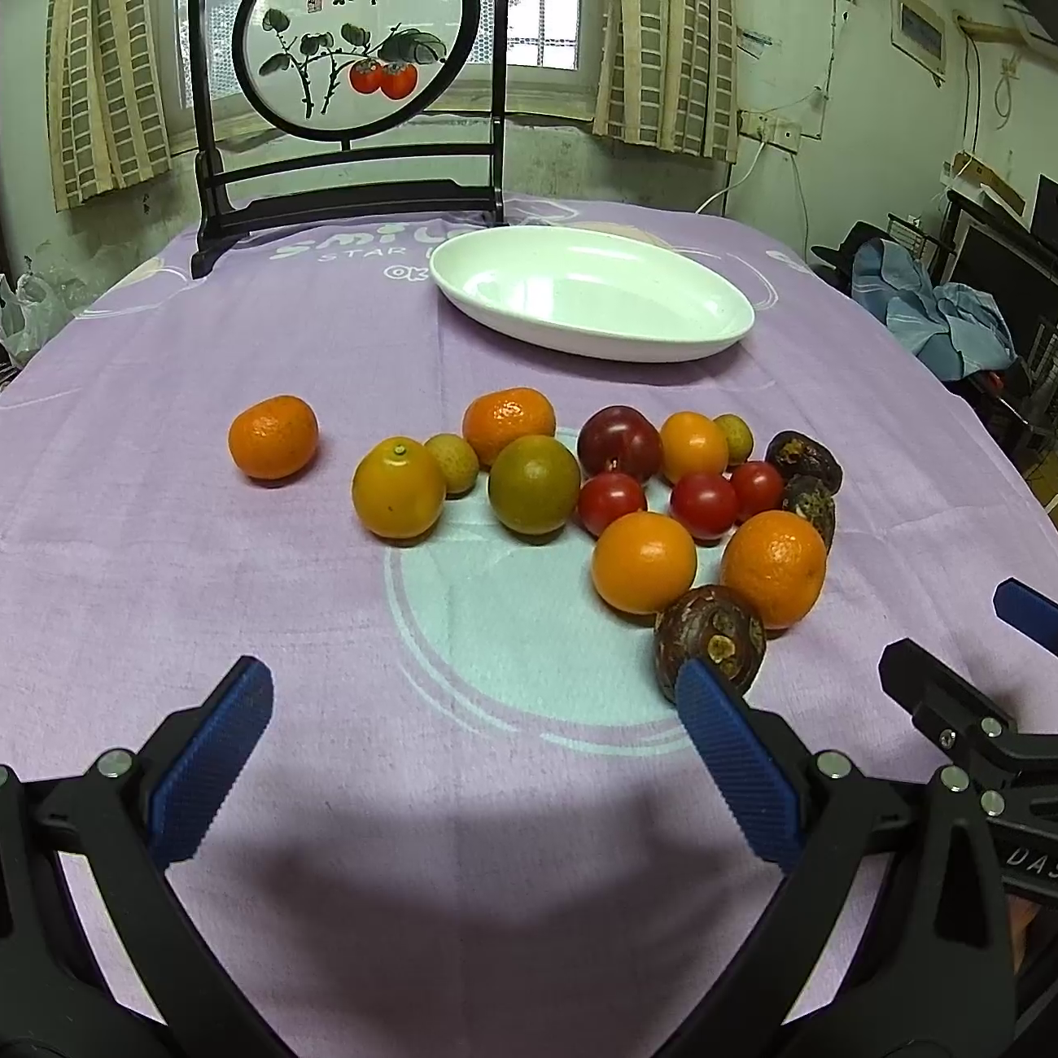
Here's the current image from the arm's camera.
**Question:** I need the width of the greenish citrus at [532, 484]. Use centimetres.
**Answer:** 3.5 centimetres

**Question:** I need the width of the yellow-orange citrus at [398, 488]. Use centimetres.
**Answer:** 3.6 centimetres

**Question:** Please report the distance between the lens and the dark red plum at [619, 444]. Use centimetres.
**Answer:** 20.5 centimetres

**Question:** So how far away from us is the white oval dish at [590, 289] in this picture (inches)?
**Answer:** 15.0 inches

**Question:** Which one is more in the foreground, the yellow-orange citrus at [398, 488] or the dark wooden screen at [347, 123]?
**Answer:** the yellow-orange citrus

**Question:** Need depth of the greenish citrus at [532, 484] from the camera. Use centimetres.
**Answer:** 18.8 centimetres

